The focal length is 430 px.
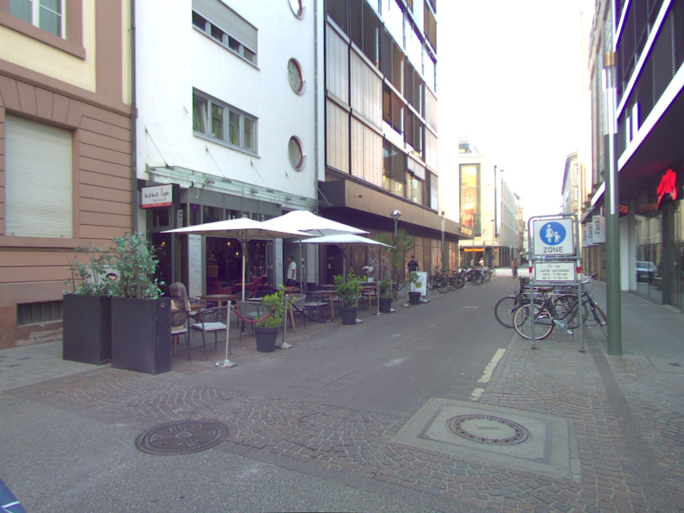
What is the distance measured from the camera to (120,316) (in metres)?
5.84

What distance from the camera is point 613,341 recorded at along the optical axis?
6.66 m

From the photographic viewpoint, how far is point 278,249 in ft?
48.6

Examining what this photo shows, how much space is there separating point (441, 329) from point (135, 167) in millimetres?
7731

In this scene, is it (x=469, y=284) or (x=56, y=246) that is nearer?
(x=56, y=246)

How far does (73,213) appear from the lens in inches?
325

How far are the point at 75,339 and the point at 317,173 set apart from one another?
11096mm

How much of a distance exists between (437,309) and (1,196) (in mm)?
12147

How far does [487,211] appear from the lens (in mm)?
68884

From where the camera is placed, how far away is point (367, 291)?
11508 millimetres

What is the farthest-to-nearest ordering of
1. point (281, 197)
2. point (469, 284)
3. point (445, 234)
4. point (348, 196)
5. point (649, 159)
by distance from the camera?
point (469, 284) → point (445, 234) → point (348, 196) → point (281, 197) → point (649, 159)

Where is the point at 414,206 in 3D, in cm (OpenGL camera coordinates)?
(505, 339, -3011)

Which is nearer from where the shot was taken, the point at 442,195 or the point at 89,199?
the point at 89,199

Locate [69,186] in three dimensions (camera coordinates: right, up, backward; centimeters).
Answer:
(-548, 137, -826)

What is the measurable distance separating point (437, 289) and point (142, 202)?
14.5 m

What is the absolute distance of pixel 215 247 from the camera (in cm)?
1918

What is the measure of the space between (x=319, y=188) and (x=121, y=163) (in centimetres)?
893

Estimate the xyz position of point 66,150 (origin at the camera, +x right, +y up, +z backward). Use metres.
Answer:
(-5.53, 2.07, -8.22)

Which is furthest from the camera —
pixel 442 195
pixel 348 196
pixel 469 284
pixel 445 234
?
pixel 442 195

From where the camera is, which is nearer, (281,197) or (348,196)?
(281,197)

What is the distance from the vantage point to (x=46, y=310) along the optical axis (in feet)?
25.5

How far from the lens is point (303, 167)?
16.3 metres

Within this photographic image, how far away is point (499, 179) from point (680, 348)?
77.5 m
